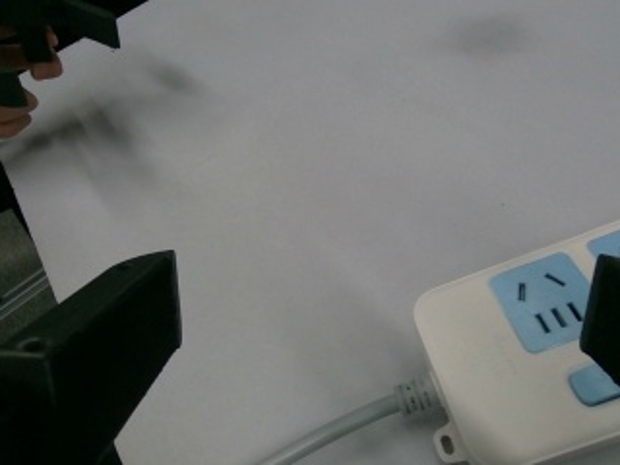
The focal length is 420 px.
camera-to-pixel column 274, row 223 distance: 10 in
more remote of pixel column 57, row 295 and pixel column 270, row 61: pixel column 270, row 61
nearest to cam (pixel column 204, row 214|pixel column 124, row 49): pixel column 204, row 214
